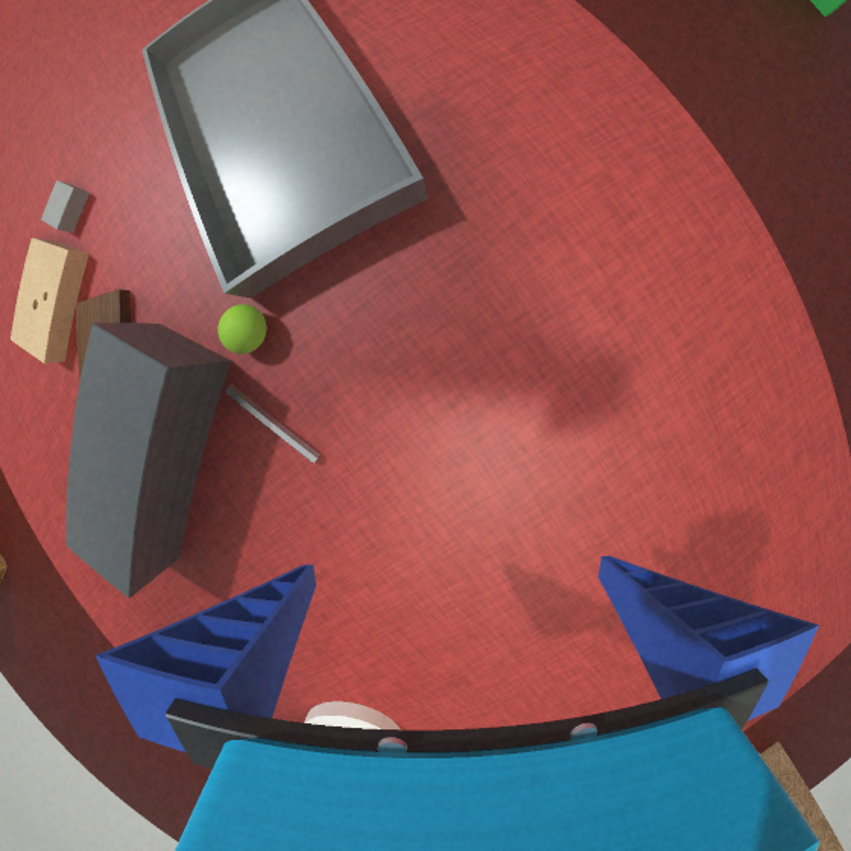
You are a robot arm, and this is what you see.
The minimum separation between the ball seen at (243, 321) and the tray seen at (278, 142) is 0.5 centimetres.
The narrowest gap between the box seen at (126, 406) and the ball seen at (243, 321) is 1.1 centimetres.
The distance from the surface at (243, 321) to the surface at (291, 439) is 7.7 centimetres.
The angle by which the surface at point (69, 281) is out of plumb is 1 degree.
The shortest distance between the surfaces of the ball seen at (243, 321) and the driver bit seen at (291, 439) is 2.4 centimetres.
